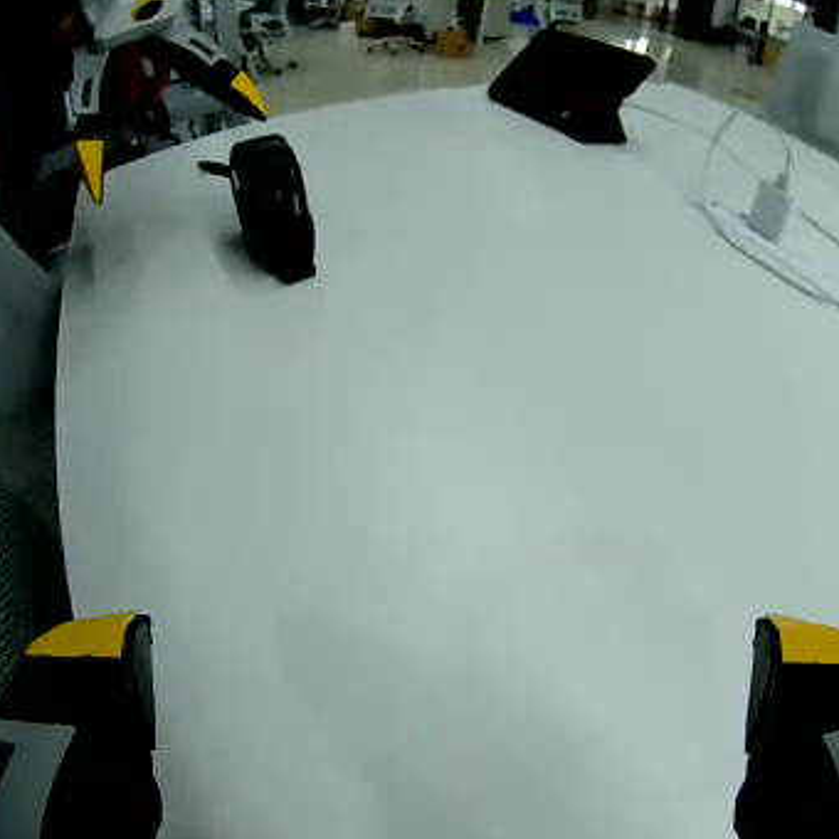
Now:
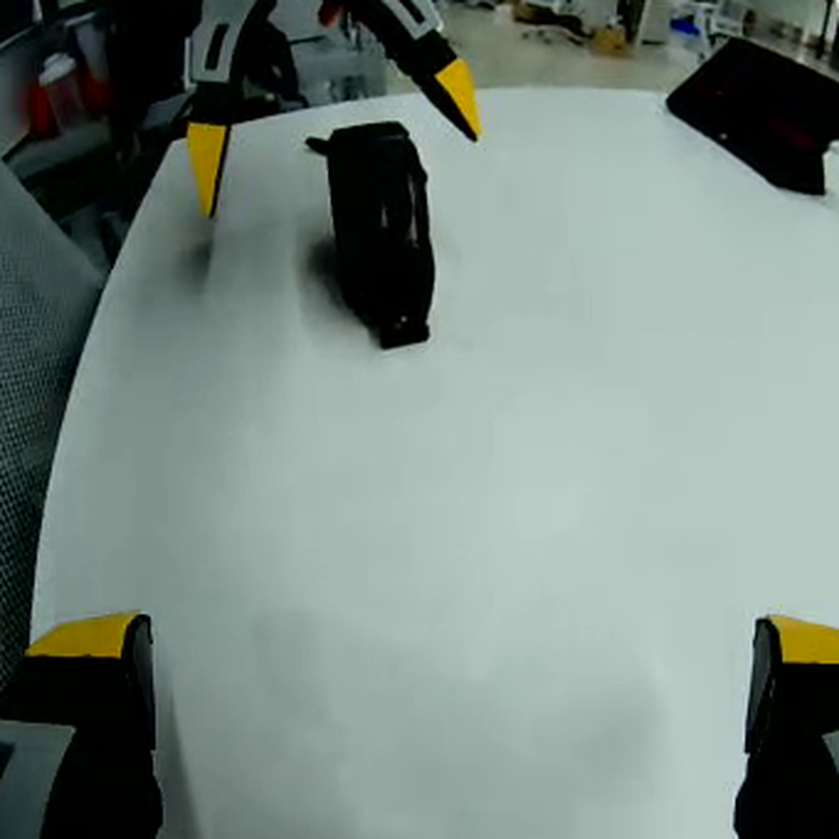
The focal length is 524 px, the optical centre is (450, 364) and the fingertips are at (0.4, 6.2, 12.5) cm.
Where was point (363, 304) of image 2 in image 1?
[265, 259]
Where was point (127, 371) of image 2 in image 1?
[95, 359]
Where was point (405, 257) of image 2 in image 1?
[293, 223]
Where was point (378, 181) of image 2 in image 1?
[269, 172]
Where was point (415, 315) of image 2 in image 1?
[306, 260]
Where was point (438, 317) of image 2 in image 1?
[322, 261]
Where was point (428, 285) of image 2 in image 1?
[310, 237]
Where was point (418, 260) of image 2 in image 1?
[302, 223]
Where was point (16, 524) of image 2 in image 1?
[14, 514]
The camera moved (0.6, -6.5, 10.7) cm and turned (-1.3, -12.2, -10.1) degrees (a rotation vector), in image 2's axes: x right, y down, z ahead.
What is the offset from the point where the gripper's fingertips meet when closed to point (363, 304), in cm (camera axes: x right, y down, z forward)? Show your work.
In image 1: (265, 259)
Lens distortion: too large to triangulate
Depth by eye ≈ 25.3 cm
Right of the camera = (x − centre x) × depth / focal length = (363 − 450) × 25.3 / 524 = -4.2 cm
Down from the camera = (y − centre y) × depth / focal length = (304 − 364) × 25.3 / 524 = -2.9 cm
Offset = (right, down, depth) − fingertips = (-4.2, -2.9, 25.3) − (0.4, 6.2, 12.5) = (-4.6, -9.1, 12.8) cm
Between the fingers? no
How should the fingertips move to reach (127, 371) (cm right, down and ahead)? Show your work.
In image 1: (95, 359)
Lens distortion: too large to triangulate
Depth by eye ≈ 23.8 cm
Right of the camera ≈ -17.0 cm
Down from the camera ≈ 0.4 cm
Offset = (right, down, depth) − fingertips = (-17.0, 0.4, 23.8) − (0.4, 6.2, 12.5) = (-17.4, -5.8, 11.3) cm
Between the fingers? no
